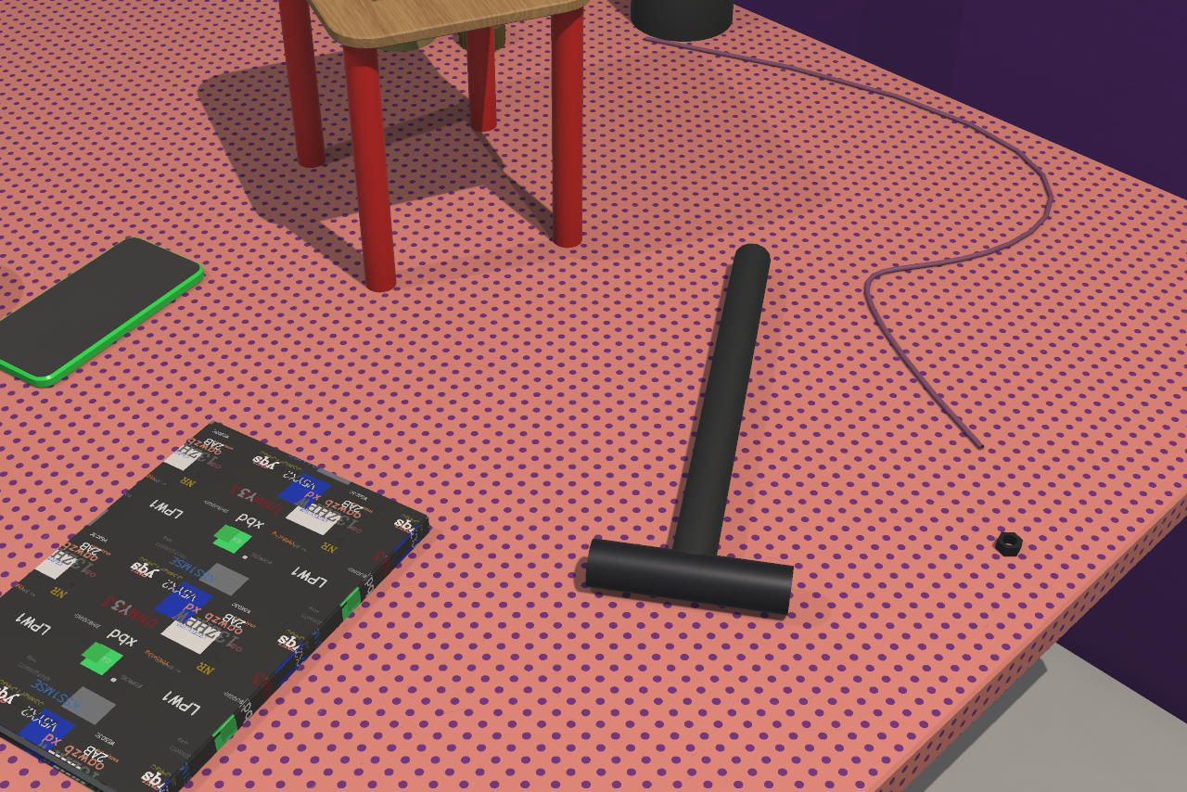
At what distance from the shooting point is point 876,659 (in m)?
0.876

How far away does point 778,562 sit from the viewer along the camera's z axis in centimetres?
93.1

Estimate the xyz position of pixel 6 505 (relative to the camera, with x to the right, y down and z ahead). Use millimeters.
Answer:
(-339, 63, 960)

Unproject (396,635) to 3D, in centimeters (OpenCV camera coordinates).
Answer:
(-10.5, 12.8, 88.6)

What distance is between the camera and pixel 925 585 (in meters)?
0.918

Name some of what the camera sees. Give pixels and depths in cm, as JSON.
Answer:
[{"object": "hammer", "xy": [708, 481], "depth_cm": 94.4}]

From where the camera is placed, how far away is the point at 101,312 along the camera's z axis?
1089 mm

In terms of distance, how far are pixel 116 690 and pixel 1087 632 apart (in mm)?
1271

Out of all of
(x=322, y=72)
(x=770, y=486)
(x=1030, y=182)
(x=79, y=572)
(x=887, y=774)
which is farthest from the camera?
(x=322, y=72)

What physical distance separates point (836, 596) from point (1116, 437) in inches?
9.06

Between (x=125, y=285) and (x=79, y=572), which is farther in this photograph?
(x=125, y=285)

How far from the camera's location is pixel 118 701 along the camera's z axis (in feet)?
2.736

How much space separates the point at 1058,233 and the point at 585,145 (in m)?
0.356

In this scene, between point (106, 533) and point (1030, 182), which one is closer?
point (106, 533)

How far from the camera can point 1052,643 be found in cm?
92.0

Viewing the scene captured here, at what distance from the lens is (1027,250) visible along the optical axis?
3.832 feet

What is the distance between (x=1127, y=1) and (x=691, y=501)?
767 millimetres

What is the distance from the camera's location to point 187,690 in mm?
840
